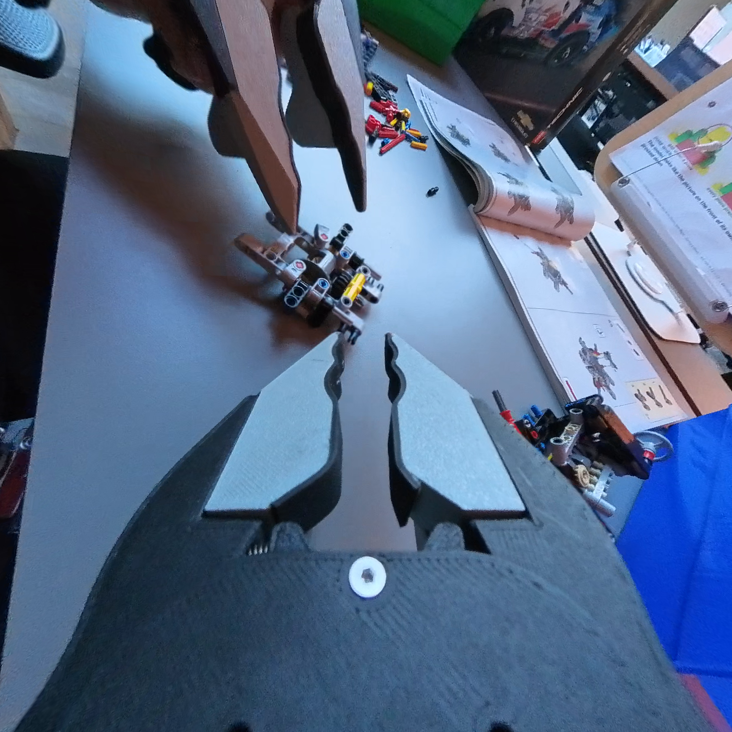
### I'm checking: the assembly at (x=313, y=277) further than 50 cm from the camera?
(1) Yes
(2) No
2

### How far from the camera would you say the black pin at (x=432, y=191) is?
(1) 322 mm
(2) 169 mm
1

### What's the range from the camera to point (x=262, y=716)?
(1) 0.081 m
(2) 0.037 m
2

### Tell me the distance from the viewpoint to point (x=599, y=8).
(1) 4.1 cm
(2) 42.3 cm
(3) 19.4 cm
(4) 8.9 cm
2

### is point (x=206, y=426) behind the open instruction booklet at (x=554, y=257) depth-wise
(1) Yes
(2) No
2

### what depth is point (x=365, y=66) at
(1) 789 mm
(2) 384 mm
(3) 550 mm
2

